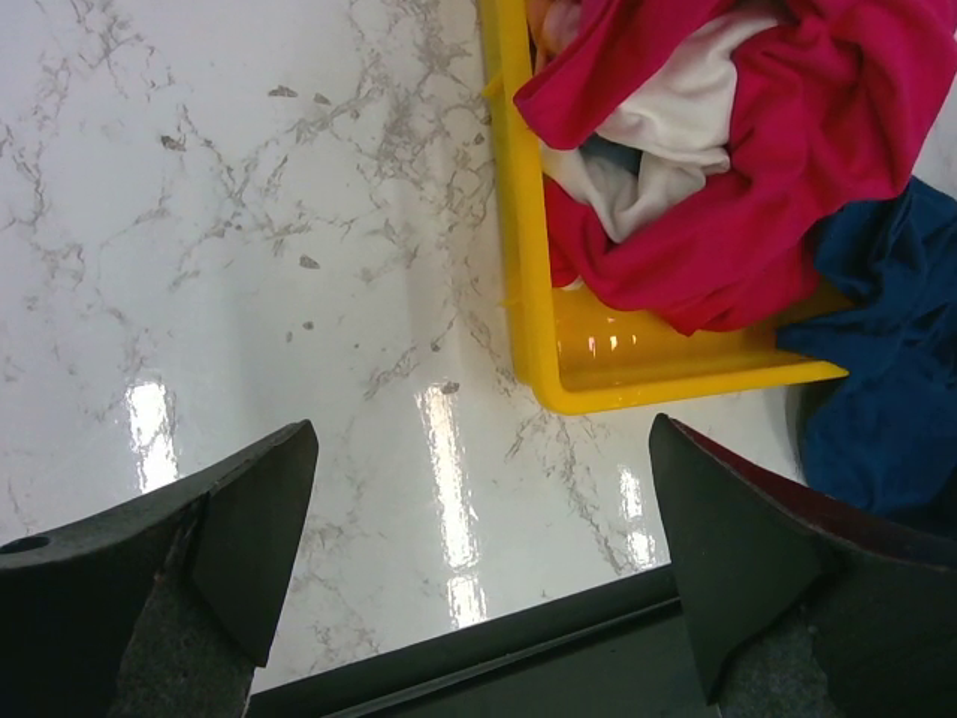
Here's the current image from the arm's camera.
Say how far the tool tip is from the yellow tray at pixel column 589, row 358. -> roughly 9.2 inches
Would the gripper still be short of the blue cloth at pixel column 878, row 448 after advancing 3 inches in the direction it points? -> yes
By how much, and which way, is the blue cloth at pixel column 878, row 448 off to the side of the gripper? -> 12.2 inches to the right
